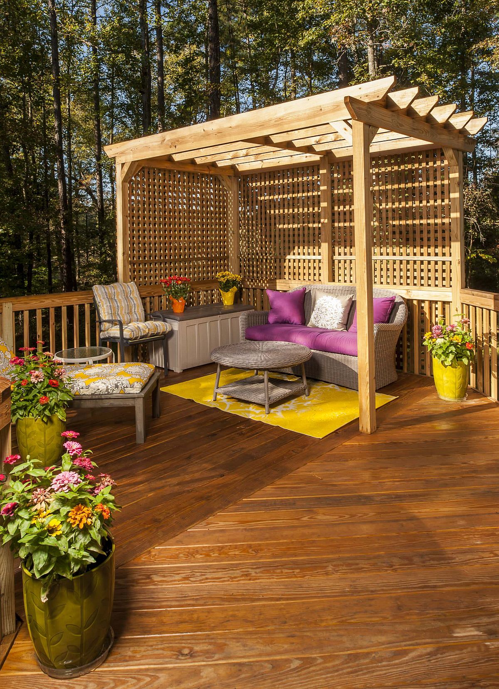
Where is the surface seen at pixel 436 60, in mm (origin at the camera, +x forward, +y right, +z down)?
(9453, 3346, -5096)

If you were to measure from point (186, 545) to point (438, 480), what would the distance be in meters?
1.59

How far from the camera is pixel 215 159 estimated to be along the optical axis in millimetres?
6586

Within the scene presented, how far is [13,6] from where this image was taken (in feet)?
33.2

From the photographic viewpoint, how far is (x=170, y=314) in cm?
622

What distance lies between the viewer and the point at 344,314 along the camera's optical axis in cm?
566

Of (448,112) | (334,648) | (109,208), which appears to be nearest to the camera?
(334,648)

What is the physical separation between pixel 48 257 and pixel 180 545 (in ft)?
33.7

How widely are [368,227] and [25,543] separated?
310 cm

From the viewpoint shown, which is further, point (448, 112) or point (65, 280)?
point (65, 280)

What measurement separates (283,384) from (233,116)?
252 centimetres

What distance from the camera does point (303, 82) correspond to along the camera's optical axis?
1280 centimetres

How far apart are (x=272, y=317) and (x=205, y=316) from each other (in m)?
0.79

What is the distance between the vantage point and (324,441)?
3.88 metres

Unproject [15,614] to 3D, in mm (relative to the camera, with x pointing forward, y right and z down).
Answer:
(2029, -901, 1040)

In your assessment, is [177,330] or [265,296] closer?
[177,330]

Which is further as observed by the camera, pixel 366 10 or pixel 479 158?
pixel 479 158

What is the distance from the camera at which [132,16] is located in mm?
12281

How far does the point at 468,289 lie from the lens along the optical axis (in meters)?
5.06

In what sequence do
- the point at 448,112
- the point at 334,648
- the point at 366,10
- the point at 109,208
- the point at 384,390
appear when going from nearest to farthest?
the point at 334,648, the point at 448,112, the point at 384,390, the point at 366,10, the point at 109,208

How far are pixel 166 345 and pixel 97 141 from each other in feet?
31.8

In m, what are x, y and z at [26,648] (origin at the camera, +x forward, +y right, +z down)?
(1.90, -0.80, 1.09)

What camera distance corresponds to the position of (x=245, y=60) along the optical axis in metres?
13.1
